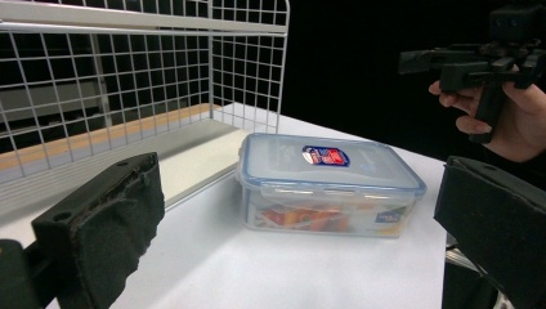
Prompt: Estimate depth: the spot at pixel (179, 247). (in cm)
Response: About 27 centimetres

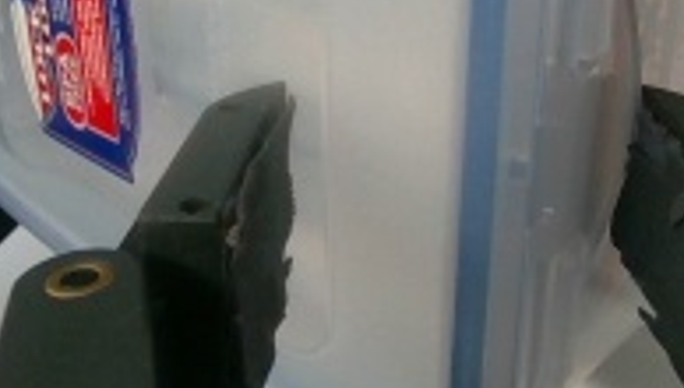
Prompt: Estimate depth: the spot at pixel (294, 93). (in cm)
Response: About 10 centimetres

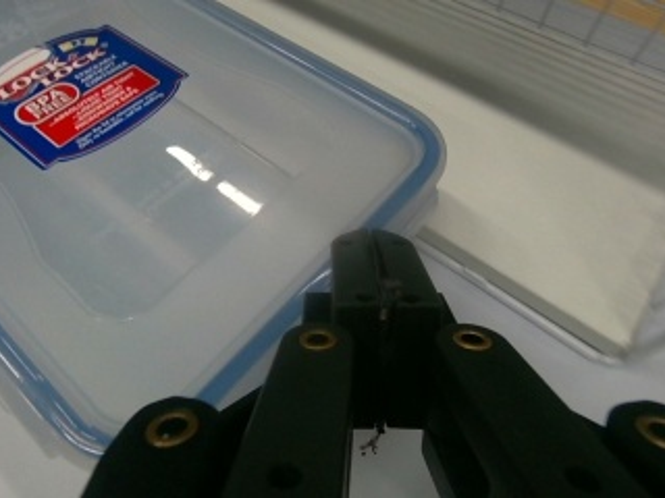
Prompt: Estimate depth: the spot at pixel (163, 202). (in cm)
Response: About 19 centimetres

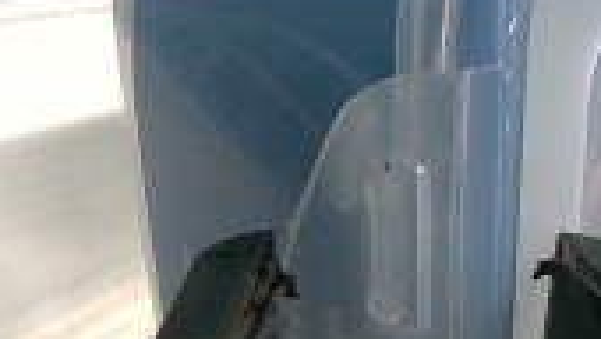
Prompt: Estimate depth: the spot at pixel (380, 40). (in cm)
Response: About 11 centimetres

